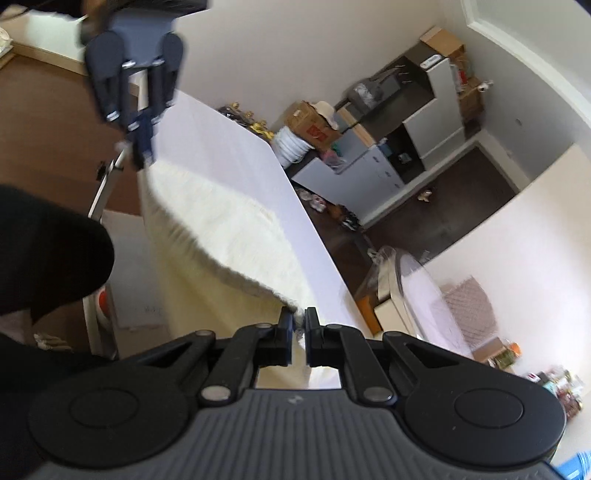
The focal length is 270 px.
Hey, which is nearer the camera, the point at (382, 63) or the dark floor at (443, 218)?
The point at (382, 63).
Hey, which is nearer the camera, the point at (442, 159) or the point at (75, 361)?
The point at (75, 361).
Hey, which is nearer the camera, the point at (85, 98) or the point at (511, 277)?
The point at (85, 98).
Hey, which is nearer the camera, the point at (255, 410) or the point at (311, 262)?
The point at (255, 410).
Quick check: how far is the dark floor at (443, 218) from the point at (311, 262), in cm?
Approx. 332 centimeters.
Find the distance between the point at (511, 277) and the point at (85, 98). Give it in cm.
Approx. 289 centimeters.
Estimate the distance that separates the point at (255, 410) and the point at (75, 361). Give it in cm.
Approx. 34 centimeters.
